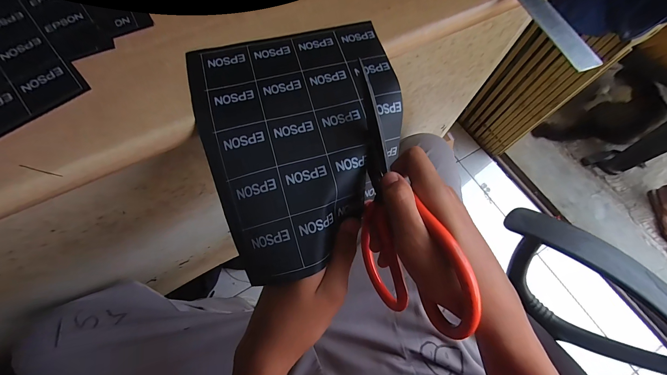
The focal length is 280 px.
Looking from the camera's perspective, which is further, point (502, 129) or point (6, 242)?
point (502, 129)

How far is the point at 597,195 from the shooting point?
1.05m

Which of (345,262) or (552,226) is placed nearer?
(345,262)

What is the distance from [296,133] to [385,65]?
102 millimetres

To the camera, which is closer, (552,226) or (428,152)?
(552,226)

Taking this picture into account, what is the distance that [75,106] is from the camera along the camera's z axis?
0.734 feet

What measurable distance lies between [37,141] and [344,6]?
27.7 centimetres

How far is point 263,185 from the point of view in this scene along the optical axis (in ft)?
0.72

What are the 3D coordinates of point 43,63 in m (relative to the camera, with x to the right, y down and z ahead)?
(-0.239, -0.102, 0.235)

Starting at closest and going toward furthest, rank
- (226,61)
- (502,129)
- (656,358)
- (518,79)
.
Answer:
(226,61) → (656,358) → (518,79) → (502,129)

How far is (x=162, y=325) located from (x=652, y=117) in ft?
5.21

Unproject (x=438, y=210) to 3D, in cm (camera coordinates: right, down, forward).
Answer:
(7.2, 1.5, 19.4)

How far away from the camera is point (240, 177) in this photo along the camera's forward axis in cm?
22.2

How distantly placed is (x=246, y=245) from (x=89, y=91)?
7.06 inches

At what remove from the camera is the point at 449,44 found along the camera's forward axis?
0.36m

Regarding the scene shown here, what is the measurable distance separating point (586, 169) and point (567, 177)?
11.4 centimetres

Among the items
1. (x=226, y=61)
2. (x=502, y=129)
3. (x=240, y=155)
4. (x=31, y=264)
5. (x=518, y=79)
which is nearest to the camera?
(x=240, y=155)

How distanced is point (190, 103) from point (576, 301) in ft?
3.89

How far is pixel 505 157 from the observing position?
42.78 inches

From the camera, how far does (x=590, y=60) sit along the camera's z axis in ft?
0.84

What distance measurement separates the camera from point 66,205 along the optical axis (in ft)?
0.86

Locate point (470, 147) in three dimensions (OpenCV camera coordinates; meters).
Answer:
(0.516, -0.153, 1.076)

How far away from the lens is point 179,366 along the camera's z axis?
1.222ft
